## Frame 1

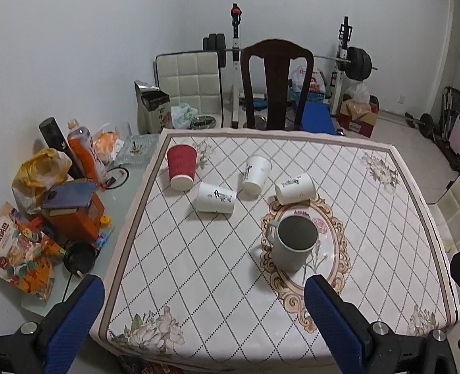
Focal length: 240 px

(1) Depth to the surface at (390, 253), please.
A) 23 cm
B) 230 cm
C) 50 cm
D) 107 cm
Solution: C)
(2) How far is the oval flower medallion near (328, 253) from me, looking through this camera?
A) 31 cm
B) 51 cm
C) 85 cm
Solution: B)
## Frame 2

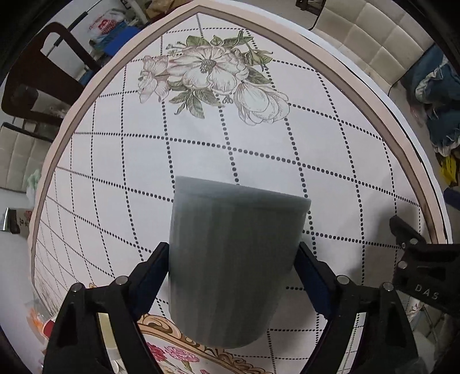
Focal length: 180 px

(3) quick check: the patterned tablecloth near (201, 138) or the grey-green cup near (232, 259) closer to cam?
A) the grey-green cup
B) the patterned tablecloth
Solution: A)
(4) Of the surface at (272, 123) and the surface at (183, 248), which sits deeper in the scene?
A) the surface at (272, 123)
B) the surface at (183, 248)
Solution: A)
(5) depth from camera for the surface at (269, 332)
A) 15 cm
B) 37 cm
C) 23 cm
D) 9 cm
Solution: A)
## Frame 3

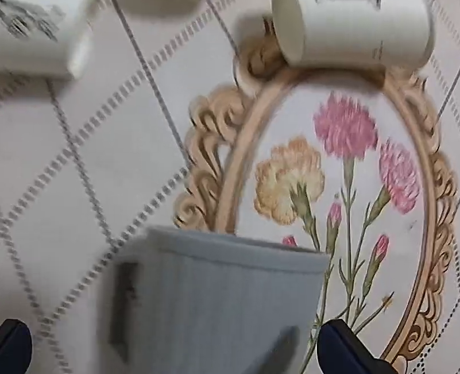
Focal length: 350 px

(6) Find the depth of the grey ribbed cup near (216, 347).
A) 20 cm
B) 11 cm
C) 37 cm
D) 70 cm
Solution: B)
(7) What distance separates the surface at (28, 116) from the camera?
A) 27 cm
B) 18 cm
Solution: B)
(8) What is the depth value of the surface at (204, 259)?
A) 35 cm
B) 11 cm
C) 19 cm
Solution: B)
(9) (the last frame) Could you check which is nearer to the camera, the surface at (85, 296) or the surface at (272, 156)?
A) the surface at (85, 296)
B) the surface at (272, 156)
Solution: A)
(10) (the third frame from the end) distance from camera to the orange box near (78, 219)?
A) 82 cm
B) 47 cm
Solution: B)
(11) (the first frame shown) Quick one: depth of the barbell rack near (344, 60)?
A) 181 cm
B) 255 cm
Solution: A)
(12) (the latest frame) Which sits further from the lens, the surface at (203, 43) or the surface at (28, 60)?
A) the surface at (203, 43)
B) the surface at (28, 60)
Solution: A)
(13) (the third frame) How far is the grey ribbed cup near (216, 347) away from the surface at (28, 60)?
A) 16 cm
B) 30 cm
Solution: A)
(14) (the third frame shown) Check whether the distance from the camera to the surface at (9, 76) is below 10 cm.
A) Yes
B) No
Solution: B)
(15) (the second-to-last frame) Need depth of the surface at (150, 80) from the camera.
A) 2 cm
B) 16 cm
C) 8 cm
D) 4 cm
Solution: B)
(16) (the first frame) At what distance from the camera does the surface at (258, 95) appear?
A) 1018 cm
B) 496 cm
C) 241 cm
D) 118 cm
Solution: C)
